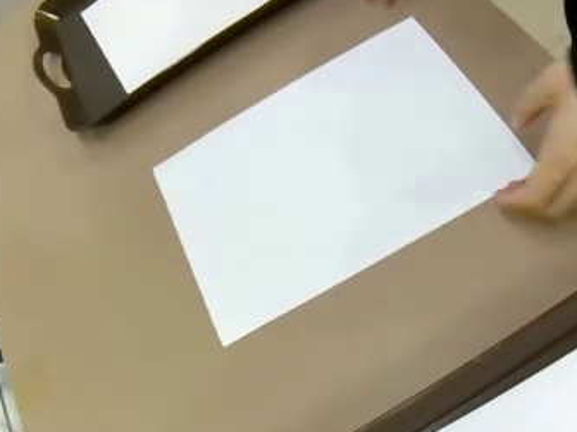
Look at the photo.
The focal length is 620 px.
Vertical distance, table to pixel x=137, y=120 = 0 centimetres.
